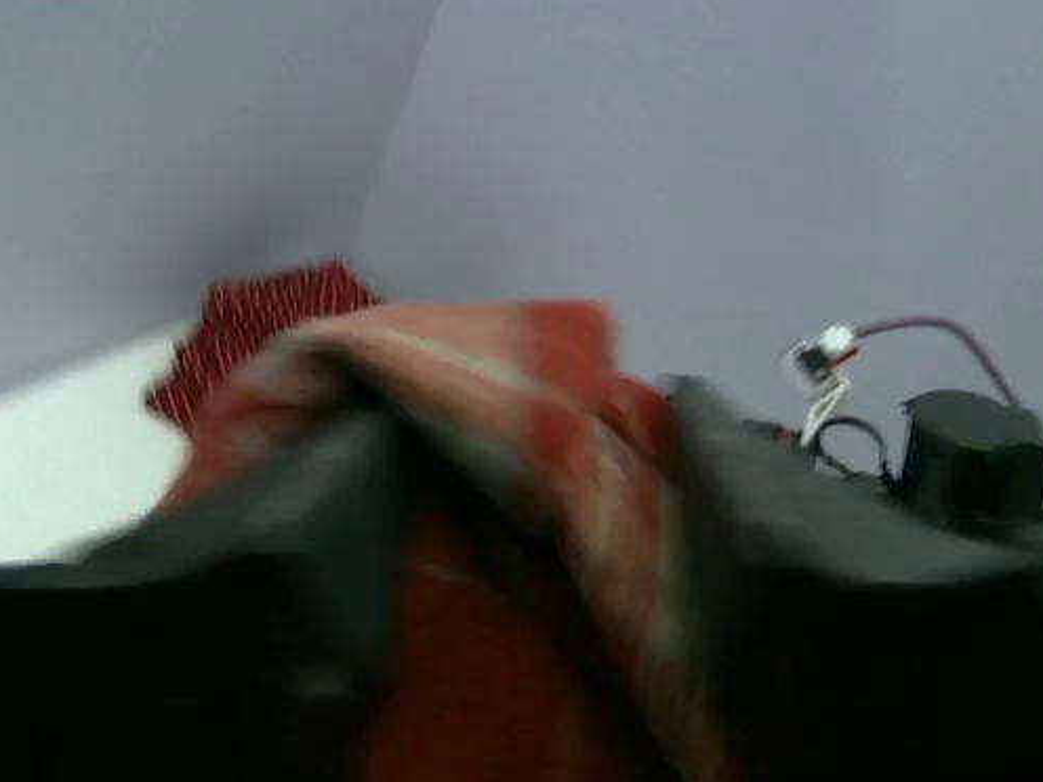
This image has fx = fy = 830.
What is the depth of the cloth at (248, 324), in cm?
88.6
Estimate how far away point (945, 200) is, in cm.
72.2
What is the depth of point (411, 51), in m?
0.908
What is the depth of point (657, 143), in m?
0.830
